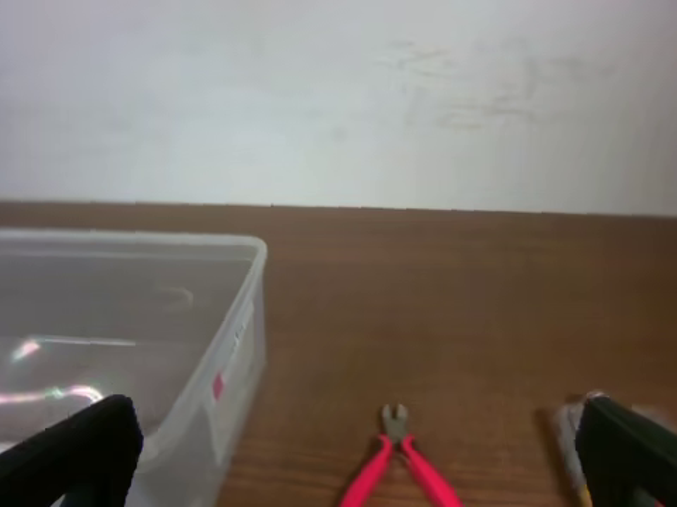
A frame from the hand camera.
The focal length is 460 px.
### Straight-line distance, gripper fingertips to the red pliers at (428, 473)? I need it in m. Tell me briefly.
Close to 0.196 m.

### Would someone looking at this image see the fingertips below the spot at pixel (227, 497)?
No.

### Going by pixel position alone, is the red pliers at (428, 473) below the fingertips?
Yes.

